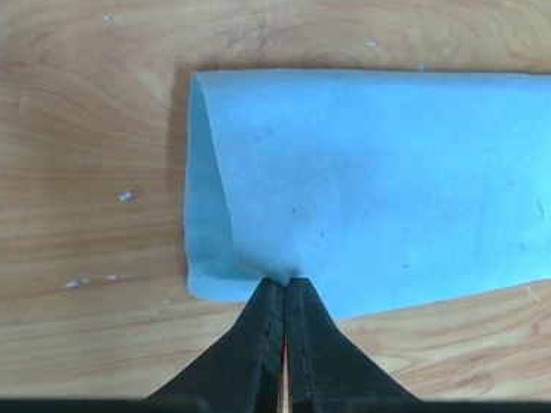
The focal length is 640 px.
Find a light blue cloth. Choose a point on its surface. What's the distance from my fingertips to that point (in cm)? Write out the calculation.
Where the fingertips would meet: pixel (289, 290), depth ~ 14.9 cm
Light blue cloth: pixel (404, 187), depth ~ 17.4 cm
Ahead = object depth - fingertip depth = 17.4 - 14.9 = 2.5 cm
Right of the fingertips ~ 3.1 cm
Down from the fingertips ~ -2.4 cm
Straight-line distance = sqrt(ahead**2 + right**2 + down**2) = sqrt(2.5**2 + 3.1**2 + (-2.4)**2) = 4.6 cm
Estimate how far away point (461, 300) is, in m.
0.206
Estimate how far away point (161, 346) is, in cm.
17.3
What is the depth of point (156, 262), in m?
0.164
